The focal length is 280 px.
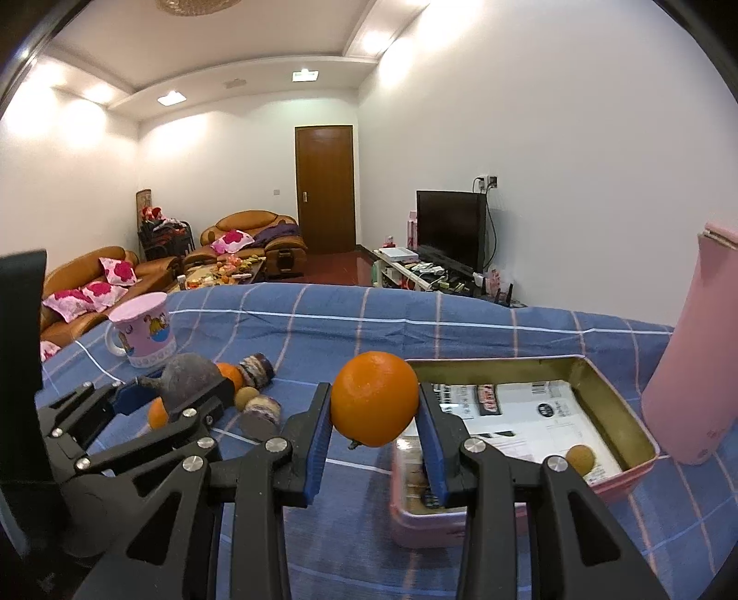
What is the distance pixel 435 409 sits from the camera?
9.7 centimetres

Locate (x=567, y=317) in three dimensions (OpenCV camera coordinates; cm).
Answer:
(24.0, 0.0, 28.8)

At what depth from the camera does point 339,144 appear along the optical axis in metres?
3.767

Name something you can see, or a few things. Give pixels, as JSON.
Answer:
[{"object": "tin", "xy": [614, 411]}]

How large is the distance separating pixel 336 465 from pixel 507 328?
22.7cm

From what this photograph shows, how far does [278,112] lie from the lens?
328.9 cm

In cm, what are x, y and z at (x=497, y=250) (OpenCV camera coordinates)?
(72.5, -39.1, 149.7)

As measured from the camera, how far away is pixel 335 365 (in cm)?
31.0

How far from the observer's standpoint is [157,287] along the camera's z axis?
7.567 feet

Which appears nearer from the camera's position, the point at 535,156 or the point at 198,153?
the point at 535,156

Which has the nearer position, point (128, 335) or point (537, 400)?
point (537, 400)

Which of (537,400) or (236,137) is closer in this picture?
(537,400)

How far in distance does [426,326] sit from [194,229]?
4.434 metres

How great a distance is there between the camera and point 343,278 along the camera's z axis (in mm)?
3289

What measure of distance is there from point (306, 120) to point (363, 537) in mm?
4685

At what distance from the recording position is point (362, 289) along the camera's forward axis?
0.362 m

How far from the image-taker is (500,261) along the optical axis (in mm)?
1482

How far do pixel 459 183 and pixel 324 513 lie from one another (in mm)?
1993
